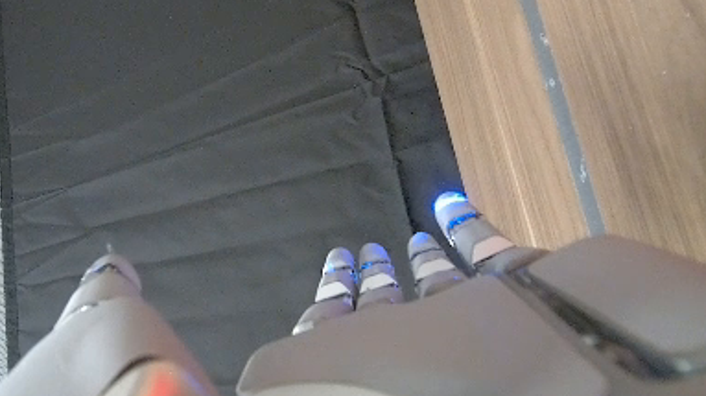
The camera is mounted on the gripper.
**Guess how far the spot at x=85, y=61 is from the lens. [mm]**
Maybe 723 mm.

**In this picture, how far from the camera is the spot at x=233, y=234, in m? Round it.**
The depth is 0.66 m.

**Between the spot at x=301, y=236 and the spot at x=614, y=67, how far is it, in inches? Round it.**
Looks like 19 in.

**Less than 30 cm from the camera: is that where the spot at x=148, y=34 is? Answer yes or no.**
no

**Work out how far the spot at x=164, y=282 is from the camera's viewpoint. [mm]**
660 mm or so.

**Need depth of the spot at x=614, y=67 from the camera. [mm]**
It's roughly 216 mm from the lens.

